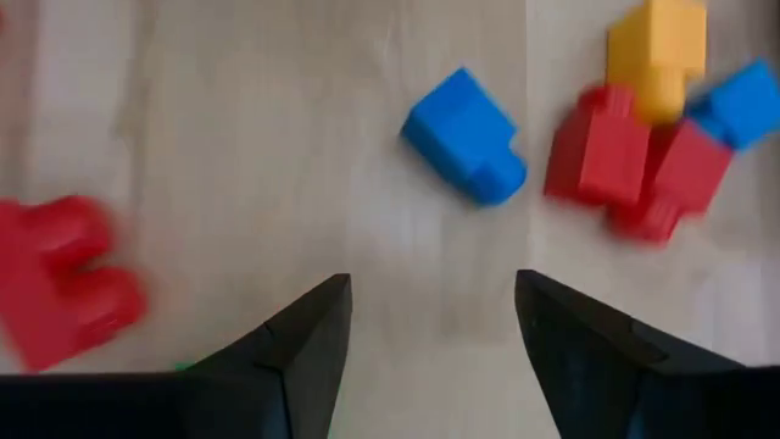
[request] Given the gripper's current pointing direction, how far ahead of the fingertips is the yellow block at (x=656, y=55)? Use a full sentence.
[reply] Counting only the direction the gripper points, the yellow block at (x=656, y=55) is ahead of the jaw tips by 10.9 centimetres.
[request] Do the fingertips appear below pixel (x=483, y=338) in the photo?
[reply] No.
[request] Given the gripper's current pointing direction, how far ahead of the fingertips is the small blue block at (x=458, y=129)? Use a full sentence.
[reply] Counting only the direction the gripper points, the small blue block at (x=458, y=129) is ahead of the jaw tips by 7.9 centimetres.
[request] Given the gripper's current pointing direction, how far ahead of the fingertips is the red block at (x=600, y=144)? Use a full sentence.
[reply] Counting only the direction the gripper points, the red block at (x=600, y=144) is ahead of the jaw tips by 8.5 centimetres.
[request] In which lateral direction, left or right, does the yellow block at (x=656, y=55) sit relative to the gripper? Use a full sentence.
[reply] To grasp the yellow block at (x=656, y=55), the jaws have to slide right.
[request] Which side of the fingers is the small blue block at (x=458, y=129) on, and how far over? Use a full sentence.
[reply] The lateral move that lines the hand up with the small blue block at (x=458, y=129) is 1.8 centimetres to the right.
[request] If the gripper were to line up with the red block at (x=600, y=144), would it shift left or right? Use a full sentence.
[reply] Compared with the jaws, the red block at (x=600, y=144) is off to the right.
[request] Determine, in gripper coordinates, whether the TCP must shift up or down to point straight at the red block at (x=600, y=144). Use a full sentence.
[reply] In the gripper's own frame, the vertical direction toward the red block at (x=600, y=144) is up.
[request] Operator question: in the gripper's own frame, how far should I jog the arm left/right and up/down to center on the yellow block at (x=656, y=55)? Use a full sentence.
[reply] Aligning the claw with the yellow block at (x=656, y=55) in the gripper's own frame takes 11.6 centimetres to the right and 6.5 centimetres up.
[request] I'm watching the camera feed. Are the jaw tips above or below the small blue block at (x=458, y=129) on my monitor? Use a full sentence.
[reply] In the photo, the jaw tips are below the small blue block at (x=458, y=129).
